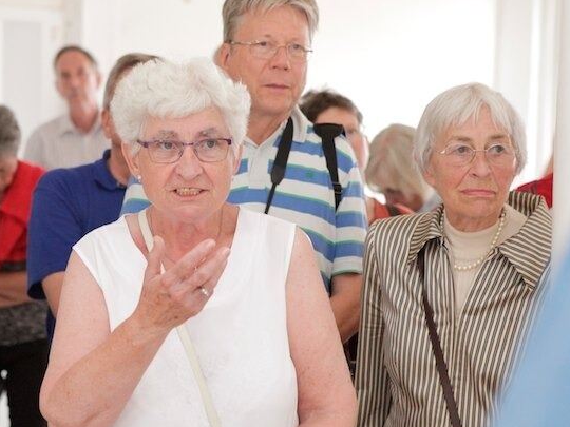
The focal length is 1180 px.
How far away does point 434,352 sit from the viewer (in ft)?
9.66

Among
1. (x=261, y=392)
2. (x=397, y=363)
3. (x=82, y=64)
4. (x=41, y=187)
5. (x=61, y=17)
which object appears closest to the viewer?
(x=261, y=392)

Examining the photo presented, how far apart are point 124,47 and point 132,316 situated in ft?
24.5

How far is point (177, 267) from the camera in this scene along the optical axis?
212 centimetres

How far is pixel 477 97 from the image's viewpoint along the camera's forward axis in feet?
10.5

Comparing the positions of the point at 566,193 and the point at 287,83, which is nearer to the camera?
the point at 566,193

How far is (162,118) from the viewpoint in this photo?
256cm

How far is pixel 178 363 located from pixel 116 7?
24.2ft

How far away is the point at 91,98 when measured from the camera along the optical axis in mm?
7267

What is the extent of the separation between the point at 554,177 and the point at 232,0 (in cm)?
121

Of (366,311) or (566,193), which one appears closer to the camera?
(566,193)

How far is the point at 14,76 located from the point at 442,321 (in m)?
7.03

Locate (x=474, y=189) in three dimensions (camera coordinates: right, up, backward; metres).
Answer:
(0.49, 0.06, -3.09)

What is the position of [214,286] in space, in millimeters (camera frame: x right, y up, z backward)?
(-129, -134, -2178)

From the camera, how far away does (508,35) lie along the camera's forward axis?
11242 mm

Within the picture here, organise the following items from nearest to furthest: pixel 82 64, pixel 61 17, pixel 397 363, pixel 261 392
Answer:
pixel 261 392, pixel 397 363, pixel 82 64, pixel 61 17

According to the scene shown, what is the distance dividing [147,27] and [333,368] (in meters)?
7.42

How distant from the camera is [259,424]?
2.37 m

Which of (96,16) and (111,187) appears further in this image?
(96,16)

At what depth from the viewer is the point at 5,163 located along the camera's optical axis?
15.2ft

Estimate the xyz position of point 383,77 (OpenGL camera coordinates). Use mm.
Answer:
(900, 1246, -10951)

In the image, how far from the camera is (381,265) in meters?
3.11

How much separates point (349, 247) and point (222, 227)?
2.39 feet
